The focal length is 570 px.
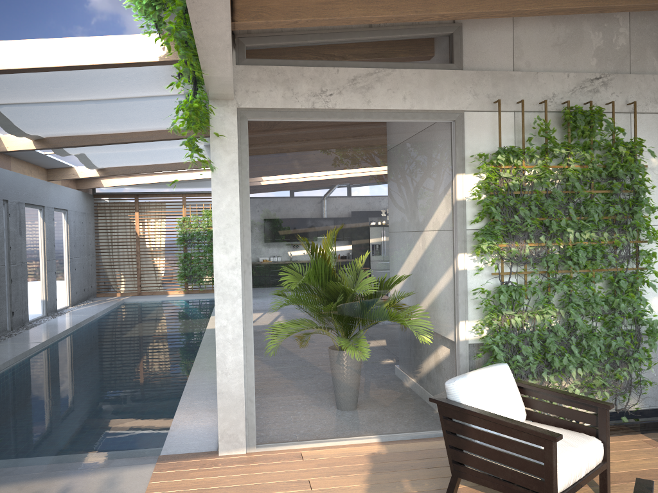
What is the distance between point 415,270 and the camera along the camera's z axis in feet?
15.2

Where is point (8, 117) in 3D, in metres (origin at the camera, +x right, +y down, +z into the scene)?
(-4.39, -1.77, 7.81)

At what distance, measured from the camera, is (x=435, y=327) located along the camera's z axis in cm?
466

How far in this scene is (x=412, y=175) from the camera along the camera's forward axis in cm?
461

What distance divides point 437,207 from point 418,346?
1.15 m

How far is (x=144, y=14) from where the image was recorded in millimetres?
4171

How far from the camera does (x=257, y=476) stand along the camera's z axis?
156 inches

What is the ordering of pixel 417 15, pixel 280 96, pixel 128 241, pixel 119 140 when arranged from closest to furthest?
pixel 417 15, pixel 280 96, pixel 119 140, pixel 128 241

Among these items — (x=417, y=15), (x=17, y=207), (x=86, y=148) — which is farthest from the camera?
(x=17, y=207)

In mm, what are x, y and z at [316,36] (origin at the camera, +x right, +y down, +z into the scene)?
(-98, -1633, 4435)

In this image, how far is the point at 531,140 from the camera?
4.63 meters

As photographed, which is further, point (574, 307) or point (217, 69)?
point (574, 307)

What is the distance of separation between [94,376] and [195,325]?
409 cm

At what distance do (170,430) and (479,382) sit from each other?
9.39 ft

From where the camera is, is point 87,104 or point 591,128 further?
point 87,104

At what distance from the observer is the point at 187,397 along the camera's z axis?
6.06 meters

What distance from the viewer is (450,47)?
4.65m

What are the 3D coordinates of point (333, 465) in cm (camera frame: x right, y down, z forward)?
(3, 158, 412)

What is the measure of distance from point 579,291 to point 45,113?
23.3ft

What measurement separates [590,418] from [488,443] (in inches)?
31.6

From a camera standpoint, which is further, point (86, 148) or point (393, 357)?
point (86, 148)

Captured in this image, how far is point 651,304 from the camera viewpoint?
4.73 metres

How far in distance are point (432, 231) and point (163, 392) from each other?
3.76 m
